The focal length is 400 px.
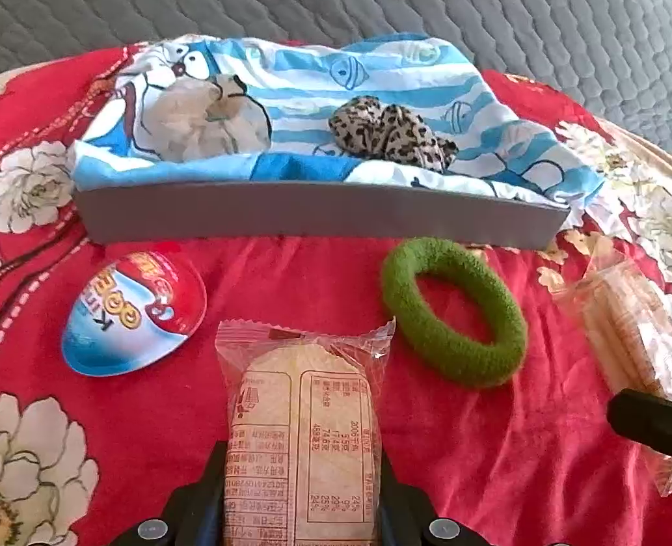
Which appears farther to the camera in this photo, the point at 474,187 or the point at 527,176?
the point at 527,176

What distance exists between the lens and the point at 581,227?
268 mm

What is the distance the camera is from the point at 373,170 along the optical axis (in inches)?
8.25

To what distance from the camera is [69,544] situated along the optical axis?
0.315ft

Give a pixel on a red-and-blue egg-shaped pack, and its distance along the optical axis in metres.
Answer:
[134,310], 0.145 metres

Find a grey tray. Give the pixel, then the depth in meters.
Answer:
(309,218), 0.217 meters

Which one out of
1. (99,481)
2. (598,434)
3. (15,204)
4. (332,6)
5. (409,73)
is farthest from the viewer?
(332,6)

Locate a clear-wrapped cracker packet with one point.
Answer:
[302, 475]

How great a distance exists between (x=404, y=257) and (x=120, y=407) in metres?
0.149

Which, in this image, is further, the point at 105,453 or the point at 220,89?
the point at 220,89

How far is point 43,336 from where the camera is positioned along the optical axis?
15.9cm

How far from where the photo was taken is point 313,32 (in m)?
0.530

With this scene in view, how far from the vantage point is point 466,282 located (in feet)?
0.673

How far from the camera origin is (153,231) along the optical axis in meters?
0.205

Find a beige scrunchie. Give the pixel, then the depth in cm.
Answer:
[205,118], 24.5 cm

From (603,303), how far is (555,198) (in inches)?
4.37

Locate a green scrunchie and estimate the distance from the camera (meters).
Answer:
(452, 310), 0.198 meters

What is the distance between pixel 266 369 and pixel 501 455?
0.115 meters

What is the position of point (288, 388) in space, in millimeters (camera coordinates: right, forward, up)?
(-12, 98, -29)

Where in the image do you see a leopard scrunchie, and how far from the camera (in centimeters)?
(391,127), 24.8 centimeters

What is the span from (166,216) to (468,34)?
0.600 m

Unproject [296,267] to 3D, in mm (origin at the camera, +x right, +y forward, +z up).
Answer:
(-20, 208, 3)

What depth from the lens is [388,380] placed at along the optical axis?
167mm
